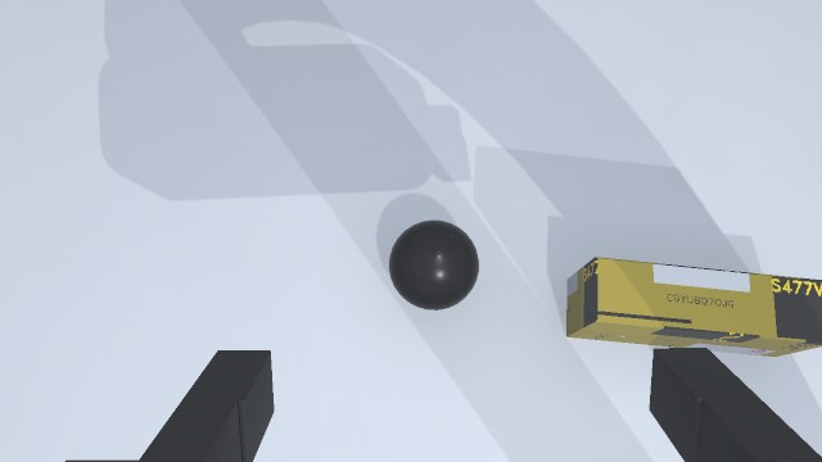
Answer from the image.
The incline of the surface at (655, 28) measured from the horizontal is 0 deg.
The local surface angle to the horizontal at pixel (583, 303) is 90 deg.
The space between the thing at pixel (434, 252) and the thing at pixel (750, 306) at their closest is 4.6cm.
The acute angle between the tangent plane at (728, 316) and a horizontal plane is 0 deg.
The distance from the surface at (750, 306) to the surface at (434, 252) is 13.4cm.
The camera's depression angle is 72 deg.
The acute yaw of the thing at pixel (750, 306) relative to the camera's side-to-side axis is 5 deg.
